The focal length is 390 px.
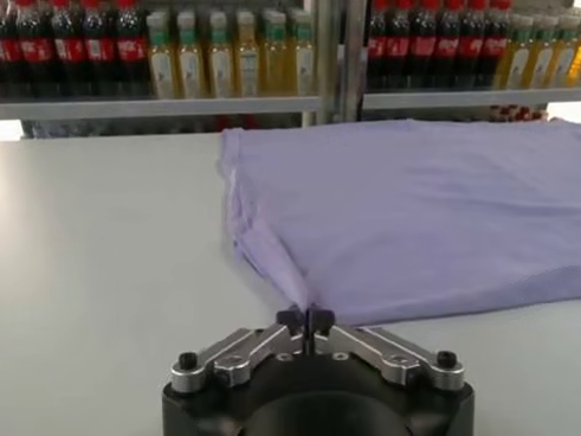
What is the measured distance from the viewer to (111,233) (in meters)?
0.316

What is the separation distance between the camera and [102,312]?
0.240 meters

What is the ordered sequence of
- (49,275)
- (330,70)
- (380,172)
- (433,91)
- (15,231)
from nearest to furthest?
(49,275) → (15,231) → (380,172) → (330,70) → (433,91)

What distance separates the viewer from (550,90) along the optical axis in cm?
115.6

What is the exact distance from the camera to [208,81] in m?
1.018

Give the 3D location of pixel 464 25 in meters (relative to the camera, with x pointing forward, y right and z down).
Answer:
(1.066, 0.469, -0.517)

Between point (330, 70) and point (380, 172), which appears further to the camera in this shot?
point (330, 70)

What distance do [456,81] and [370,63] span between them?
26.9 cm

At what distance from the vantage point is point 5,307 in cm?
24.1

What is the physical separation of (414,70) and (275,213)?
921 millimetres

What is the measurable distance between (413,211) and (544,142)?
294mm

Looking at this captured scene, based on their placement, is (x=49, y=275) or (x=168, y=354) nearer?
(x=168, y=354)

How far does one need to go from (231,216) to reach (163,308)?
112 mm

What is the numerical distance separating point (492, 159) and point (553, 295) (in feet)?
0.793

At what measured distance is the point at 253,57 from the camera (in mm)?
993

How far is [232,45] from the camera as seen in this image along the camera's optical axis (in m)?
0.991

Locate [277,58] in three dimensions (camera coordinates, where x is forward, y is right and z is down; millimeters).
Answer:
(1014, -34, -410)

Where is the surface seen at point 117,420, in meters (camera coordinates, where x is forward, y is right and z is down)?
(0.180, -0.082, 0.095)

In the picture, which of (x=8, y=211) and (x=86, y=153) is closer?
(x=8, y=211)

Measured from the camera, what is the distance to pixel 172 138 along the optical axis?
50.6cm

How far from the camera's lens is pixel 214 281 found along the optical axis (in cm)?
27.0

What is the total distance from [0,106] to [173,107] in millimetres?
406

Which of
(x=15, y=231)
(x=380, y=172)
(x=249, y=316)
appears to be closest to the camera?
(x=249, y=316)
